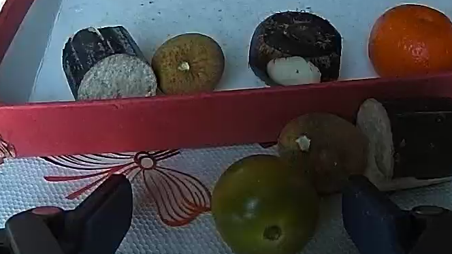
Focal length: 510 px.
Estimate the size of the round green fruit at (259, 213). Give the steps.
Real size ≈ 3.0 cm
Opposite edges: (228, 245), (300, 172)
Size in the image = √((300 − 228)² + (245 − 172)²) = 103 px
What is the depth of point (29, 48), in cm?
23.3
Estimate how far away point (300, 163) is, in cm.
16.8
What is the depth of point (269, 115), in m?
0.181
